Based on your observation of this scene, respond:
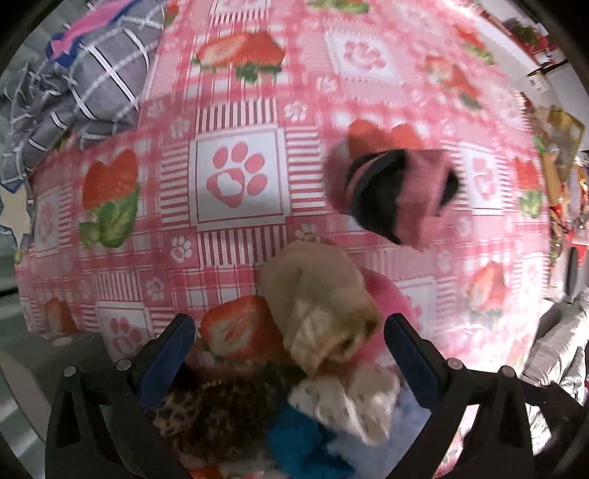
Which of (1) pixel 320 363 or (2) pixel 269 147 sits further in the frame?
(2) pixel 269 147

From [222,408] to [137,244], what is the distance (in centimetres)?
14.2

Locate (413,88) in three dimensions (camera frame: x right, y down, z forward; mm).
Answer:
(122, -160, 155)

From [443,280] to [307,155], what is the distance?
15.7 centimetres

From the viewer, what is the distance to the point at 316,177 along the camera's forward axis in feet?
0.514

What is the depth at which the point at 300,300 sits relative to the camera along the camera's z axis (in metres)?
0.114

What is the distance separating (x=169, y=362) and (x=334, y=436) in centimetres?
11.6

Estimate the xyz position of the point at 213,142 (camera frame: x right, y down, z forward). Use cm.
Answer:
(-5.8, -8.2, 15.1)

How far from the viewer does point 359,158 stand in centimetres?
14.2

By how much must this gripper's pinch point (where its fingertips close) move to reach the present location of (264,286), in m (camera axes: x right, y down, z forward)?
(-0.016, -0.012, 0.016)

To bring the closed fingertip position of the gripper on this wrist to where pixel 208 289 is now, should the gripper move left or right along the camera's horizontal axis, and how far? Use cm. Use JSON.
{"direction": "left", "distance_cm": 6.0}

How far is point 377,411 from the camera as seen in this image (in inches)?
3.84

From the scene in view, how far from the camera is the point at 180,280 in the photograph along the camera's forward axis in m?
0.157

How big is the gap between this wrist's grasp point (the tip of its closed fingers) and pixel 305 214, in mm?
67

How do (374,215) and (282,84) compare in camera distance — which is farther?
(282,84)

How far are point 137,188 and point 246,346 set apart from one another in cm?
15.4

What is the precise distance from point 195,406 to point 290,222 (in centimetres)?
14.7

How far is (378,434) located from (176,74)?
0.323 metres

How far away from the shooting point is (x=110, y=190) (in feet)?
0.485

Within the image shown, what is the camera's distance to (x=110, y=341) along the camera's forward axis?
0.157 m

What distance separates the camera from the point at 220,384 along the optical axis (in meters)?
0.149

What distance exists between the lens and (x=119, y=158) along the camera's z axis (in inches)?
5.76

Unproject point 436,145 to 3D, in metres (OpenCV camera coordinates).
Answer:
(0.134, -0.096, 0.159)

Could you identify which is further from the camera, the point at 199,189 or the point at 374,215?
the point at 199,189

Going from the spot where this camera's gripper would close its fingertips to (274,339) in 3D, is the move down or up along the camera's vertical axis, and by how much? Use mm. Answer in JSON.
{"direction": "down", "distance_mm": 33}
